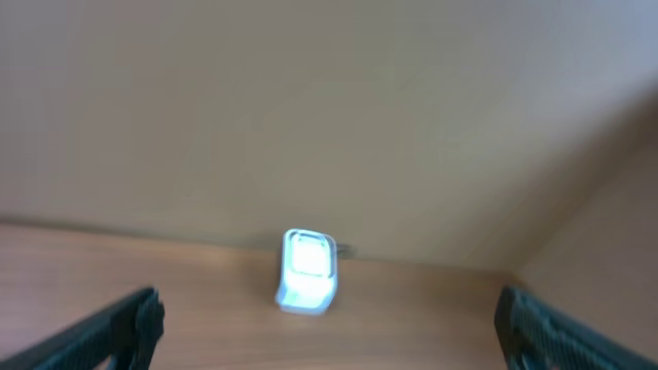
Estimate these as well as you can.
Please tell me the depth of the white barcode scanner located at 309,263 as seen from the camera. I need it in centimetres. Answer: roughly 60.7 centimetres
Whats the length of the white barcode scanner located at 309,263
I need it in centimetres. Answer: roughly 15.2 centimetres
